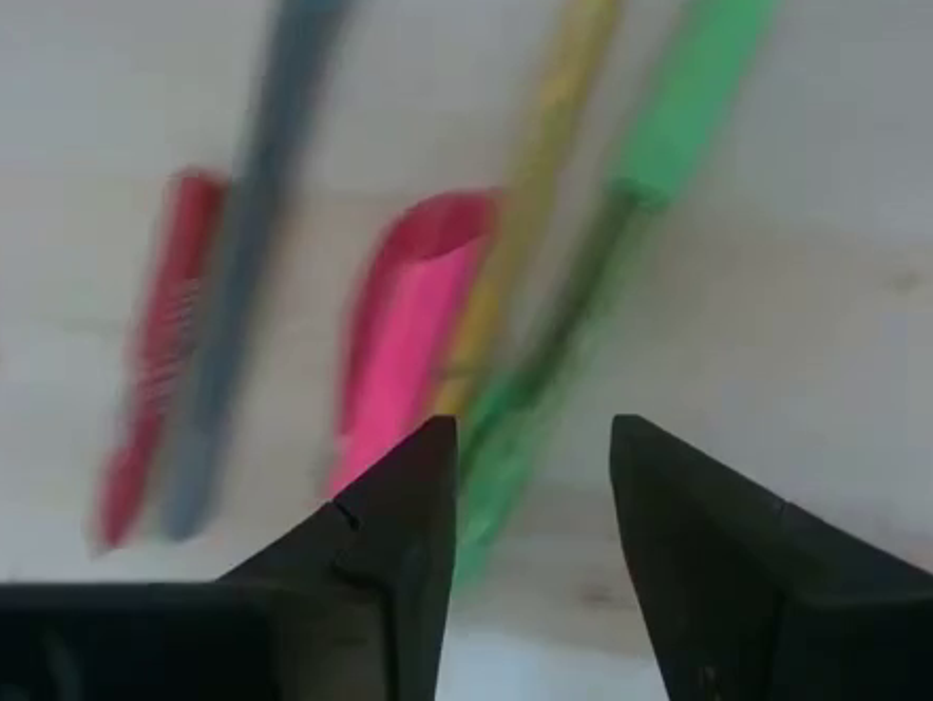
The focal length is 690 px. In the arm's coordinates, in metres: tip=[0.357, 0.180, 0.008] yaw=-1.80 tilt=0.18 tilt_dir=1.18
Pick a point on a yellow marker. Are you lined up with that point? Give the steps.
Yellow marker: pixel (560, 96)
Going straight down, the gripper lands at: (545, 389)
Error right in the image ≈ 0.000 m
Error up in the image ≈ 0.052 m
Image right, in the arm's axes = (cos(yaw), sin(yaw)) = (cos(-1.80), sin(-1.80)) = (-0.227, -0.974)
Image up, in the arm's axes = (-sin(yaw), cos(yaw)) = (0.974, -0.227)
Move = error right · image right + error up · image up = 0.000 · (-0.227, -0.974) + 0.052 · (0.974, -0.227) = (0.051, -0.012) m
New position = tip + move = (0.357, 0.180) + (0.051, -0.012) = (0.408, 0.168) m
Distance to move = √(0.051² + (-0.012)²) = 0.052 m
Lined up (within 0.02 m)? 0.052 ≥ 0.02, so no
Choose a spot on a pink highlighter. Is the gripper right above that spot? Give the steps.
Pink highlighter: pixel (423, 267)
Going straight down, the gripper lands at: (545, 389)
Error right in the image ≈ -0.022 m
Error up in the image ≈ 0.024 m
Image right, in the arm's axes = (cos(yaw), sin(yaw)) = (cos(-1.80), sin(-1.80)) = (-0.227, -0.974)
Image up, in the arm's axes = (-sin(yaw), cos(yaw)) = (0.974, -0.227)
Move = error right · image right + error up · image up = -0.022 · (-0.227, -0.974) + 0.024 · (0.974, -0.227) = (0.028, 0.016) m
New position = tip + move = (0.357, 0.180) + (0.028, 0.016) = (0.385, 0.196) m
Distance to move = √(0.028² + 0.016²) = 0.032 m
Lined up (within 0.02 m)? 0.032 ≥ 0.02, so no
